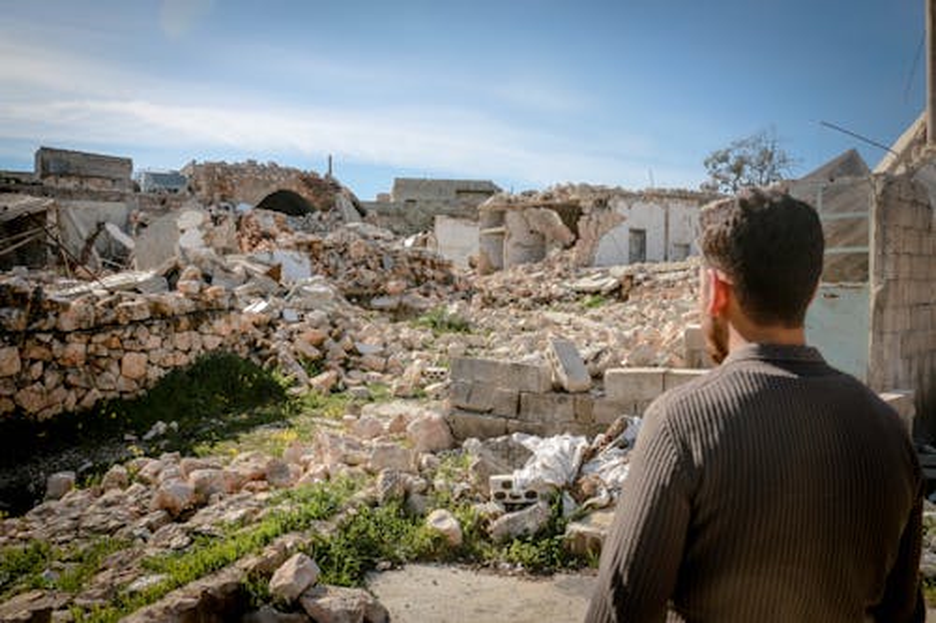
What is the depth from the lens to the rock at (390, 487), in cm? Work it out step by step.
Opposite edges: (389, 469), (389, 501)
True size across the line of sight ~ 23.1 cm
Apparent size = 501 - 469 = 32 px
Focal length ~ 660 px
Distance from the camera = focal length * true size / apparent size = 660 * 23.1 / 32 = 476.4 cm
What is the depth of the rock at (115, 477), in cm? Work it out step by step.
Opposite edges: (102, 479), (129, 479)
True size across the line of sight ~ 21.5 cm
Apparent size = 129 - 102 = 27 px
Distance from the camera = focal length * true size / apparent size = 660 * 21.5 / 27 = 525.6 cm
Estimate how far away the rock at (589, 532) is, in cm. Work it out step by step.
Opposite edges: (565, 531), (608, 531)
True size across the line of sight ~ 27.3 cm
Apparent size = 608 - 565 = 43 px
Distance from the camera = focal length * true size / apparent size = 660 * 27.3 / 43 = 419.0 cm
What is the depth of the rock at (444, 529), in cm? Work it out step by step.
Opposite edges: (429, 513), (463, 541)
True size across the line of sight ~ 28.5 cm
Apparent size = sqrt((463 - 429)**2 + (541 - 513)**2) = 44 px
Distance from the camera = focal length * true size / apparent size = 660 * 28.5 / 44 = 427.5 cm
